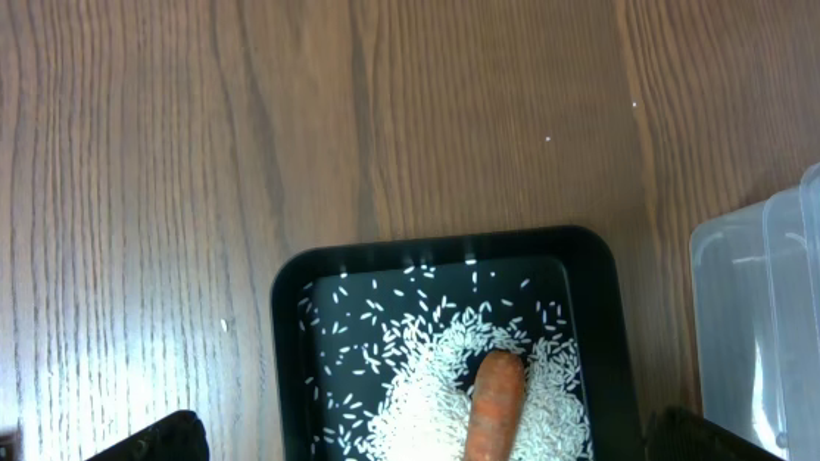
hand lateral shift for the carrot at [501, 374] (m) = right by 0.043
forward gap from fingertips along the tool axis to the carrot (m) = 0.140
